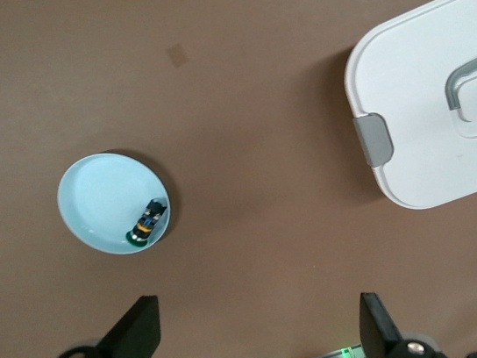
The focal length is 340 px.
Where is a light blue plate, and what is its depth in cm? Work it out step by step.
Position in the image: (106, 189)
Edges: (62, 178), (165, 229)
Span in pixels = √((165 − 62)² + (229 − 178)²) = 115 px
Real span ≈ 18.6 cm
Depth = focal length × real span ÷ span in pixels = 340 × 18.6 ÷ 115 = 55.0 cm
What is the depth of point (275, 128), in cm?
55.7
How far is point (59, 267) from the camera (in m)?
0.629
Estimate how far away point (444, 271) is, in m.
0.650
